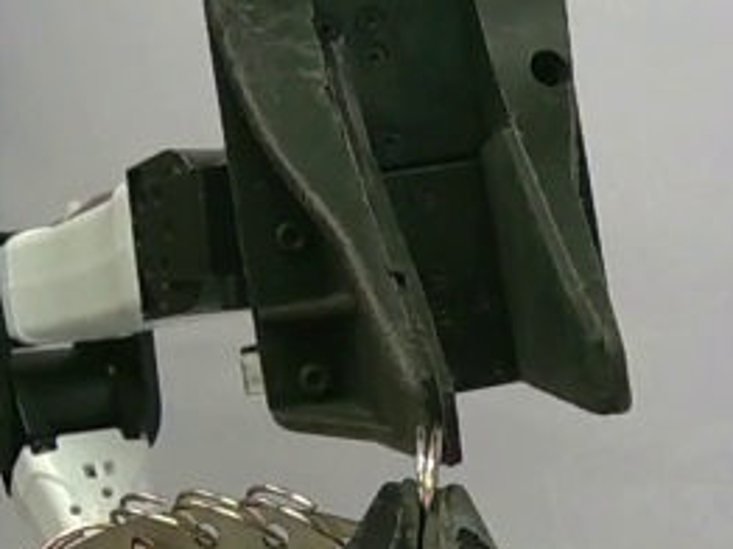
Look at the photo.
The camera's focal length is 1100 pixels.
A straight line from the surface at <208, 130> to the surface at <328, 51> would be 51.8 centimeters long.
Between the surface at <208, 130> and the surface at <479, 166>, the object deeper in the scene is the surface at <208, 130>.
As for the surface at <328, 51> and the surface at <401, 460>, the farther away is the surface at <401, 460>.
The surface at <26, 43> sits 73.3 centimeters from the camera.
Seen from the camera, of the surface at <334, 373> and the surface at <538, 242> the further one is the surface at <334, 373>.
